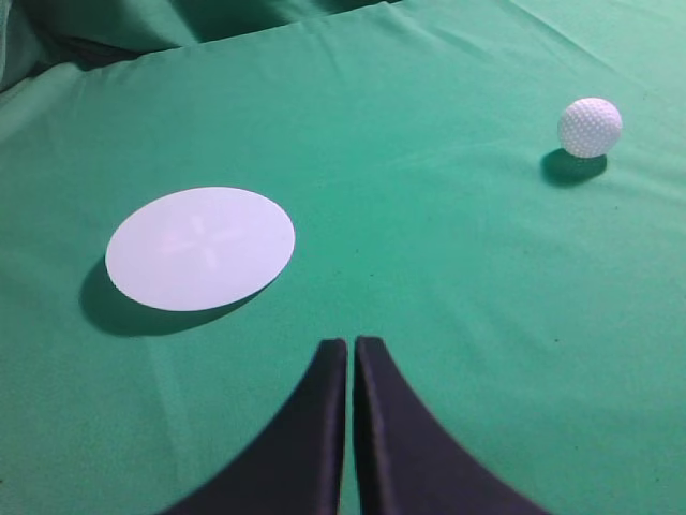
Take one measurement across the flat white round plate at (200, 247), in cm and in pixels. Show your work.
Actual size: about 11.8 cm
Edges: (107, 269), (294, 228)
Size in the image = sqrt((294 - 107)^2 + (269 - 228)^2) = 191 px
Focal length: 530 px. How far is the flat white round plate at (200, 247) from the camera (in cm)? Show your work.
Depth = focal length * actual size / size in the image = 530 * 11.8 / 191 = 32.7 cm
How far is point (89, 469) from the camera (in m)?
0.24
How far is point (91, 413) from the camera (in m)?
0.27
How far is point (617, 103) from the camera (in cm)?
42.0
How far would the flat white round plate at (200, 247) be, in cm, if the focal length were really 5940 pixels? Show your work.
Depth = focal length * actual size / size in the image = 5940 * 11.8 / 191 = 367.0 cm
